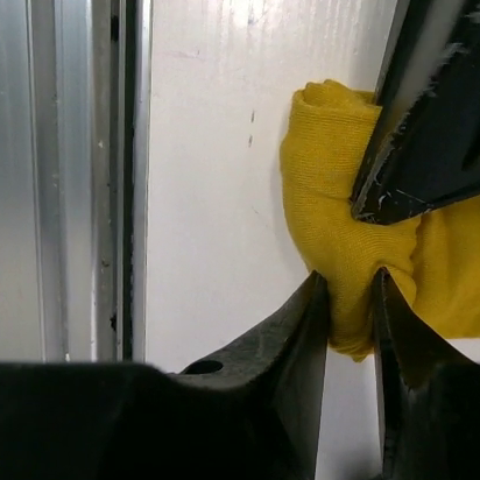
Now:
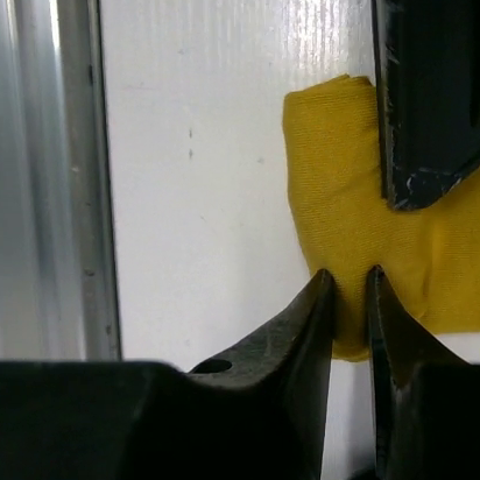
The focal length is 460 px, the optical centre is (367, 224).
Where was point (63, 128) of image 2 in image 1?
[89, 94]
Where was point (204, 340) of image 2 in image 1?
hidden
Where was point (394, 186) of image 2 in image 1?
moved
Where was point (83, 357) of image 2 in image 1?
[92, 355]
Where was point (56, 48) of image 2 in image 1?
out of view
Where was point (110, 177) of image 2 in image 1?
[143, 156]
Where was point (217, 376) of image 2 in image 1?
on the gripper
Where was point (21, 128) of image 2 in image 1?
[31, 87]
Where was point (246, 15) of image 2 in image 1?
out of view
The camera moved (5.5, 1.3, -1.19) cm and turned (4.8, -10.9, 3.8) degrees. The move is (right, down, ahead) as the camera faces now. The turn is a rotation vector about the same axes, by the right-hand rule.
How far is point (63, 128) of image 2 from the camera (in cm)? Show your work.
Match in image 1: (89, 94)
Lens distortion: small
Corrected for the turn = (89, 94) rotated by (-4.8, 10.9, -3.8) degrees = (195, 158)
Disparity in x = 195 − 63 = 132 px
Pixels from centre = 195 − 367 = -172 px
Depth = (focal length × move right − pixels from centre × move ahead) ÷ disparity = (460 × 5.5 − (-172) × (-1.19)) ÷ 132 = (2530 − 204.68) ÷ 132 = 2325.32 ÷ 132 = 17.6 cm
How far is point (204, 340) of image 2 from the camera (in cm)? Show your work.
Match in image 1: hidden, so can't triangulate
Estimated depth ≈ 18.6 cm
